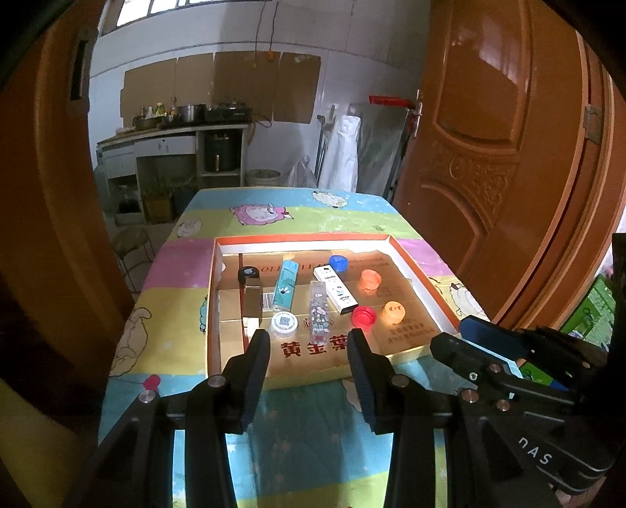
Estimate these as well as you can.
Of the wooden door seen at (501,156) and the white lid seen at (285,323), the one with the larger depth is the wooden door.
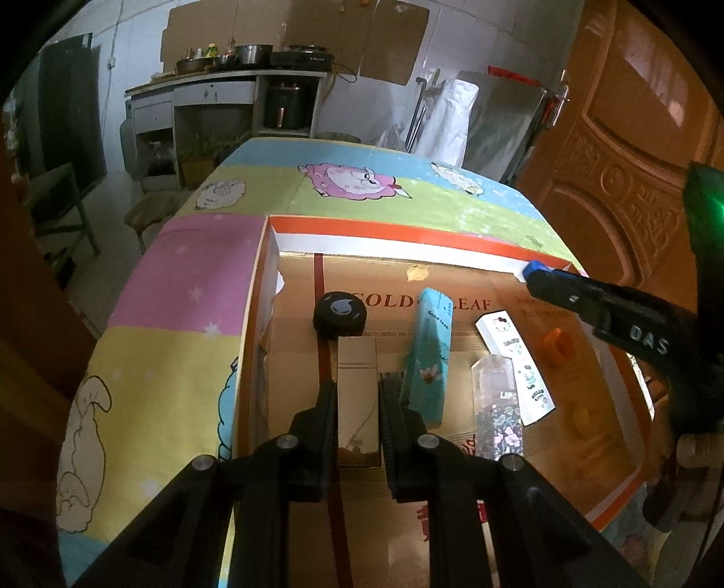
Of the black round lid seen at (340,315) and the gold rectangular box seen at (358,398), the one with the larger depth is the black round lid.
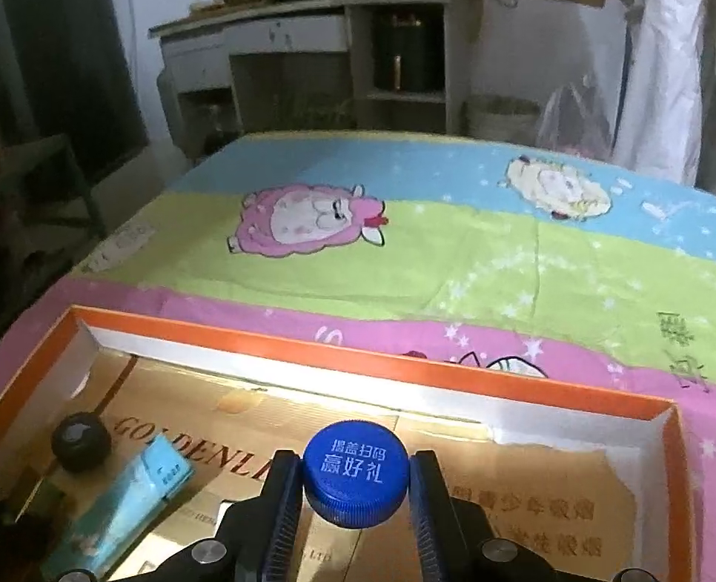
Of pixel (234,559) and the orange-rimmed tray seen at (382,366), the one with the larger depth is the orange-rimmed tray seen at (382,366).
